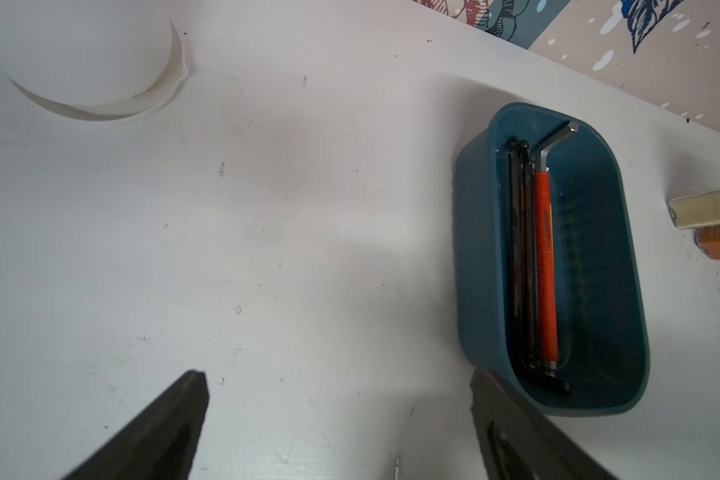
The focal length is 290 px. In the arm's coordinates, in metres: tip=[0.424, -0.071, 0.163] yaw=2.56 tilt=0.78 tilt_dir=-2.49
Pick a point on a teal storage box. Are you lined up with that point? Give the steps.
Teal storage box: pixel (600, 320)
Spot straight below the gripper: (285, 332)
Gap right in the image ≈ 0.297 m
Gap up in the image ≈ 0.002 m
Image right, in the arm's axes = (cos(yaw), sin(yaw)) = (cos(2.56), sin(2.56)) = (-0.836, 0.549)
Image up, in the arm's axes = (-sin(yaw), cos(yaw)) = (-0.549, -0.836)
Move = gap right × image right + gap up × image up = 0.297 × (-0.836, 0.549) + 0.002 × (-0.549, -0.836) = (-0.249, 0.161) m
Goal = tip + move = (0.424, -0.071) + (-0.249, 0.161) = (0.175, 0.090) m
Length of the move = √((-0.249)² + 0.161²) = 0.297 m
Lined up (within 0.02 m)? 0.297 ≥ 0.02, so no
